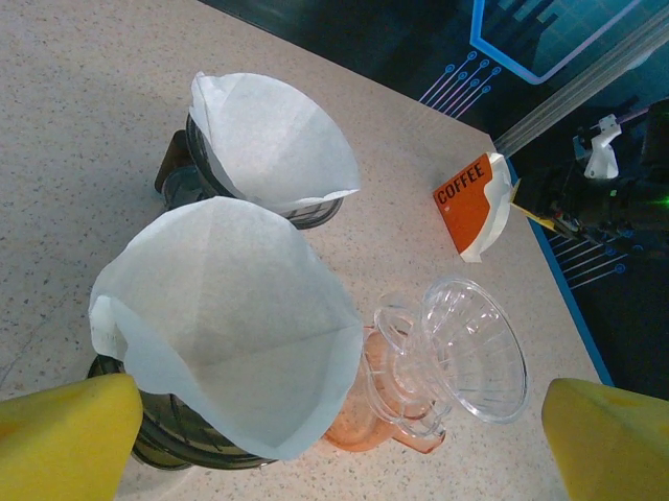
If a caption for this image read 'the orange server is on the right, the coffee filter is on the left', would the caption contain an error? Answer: no
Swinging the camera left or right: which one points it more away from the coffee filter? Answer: right
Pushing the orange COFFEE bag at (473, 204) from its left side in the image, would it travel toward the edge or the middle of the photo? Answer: the edge
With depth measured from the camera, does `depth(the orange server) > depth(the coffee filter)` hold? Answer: yes
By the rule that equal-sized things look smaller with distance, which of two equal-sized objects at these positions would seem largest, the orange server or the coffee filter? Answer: the coffee filter
